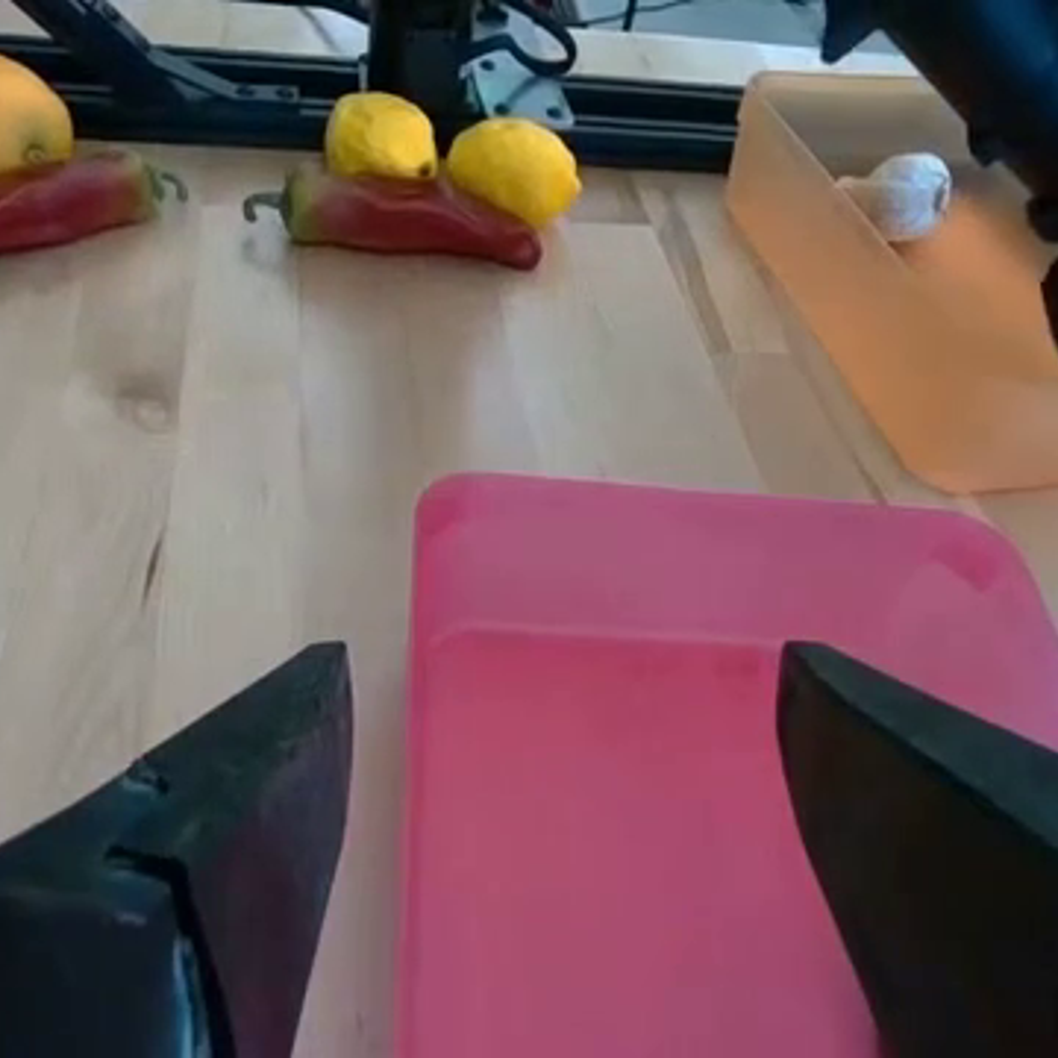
- Putting the lemon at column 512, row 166 and the dark red chili at column 48, row 204 in a lunchbox without changing their sideways order in the image, on which side does the dark red chili at column 48, row 204 end up: left or right?
= left
- Were the wrist camera rolled upside down about its lens axis, would the lemon show up to the left or right of the dark red chili at column 48, row 204?
= left
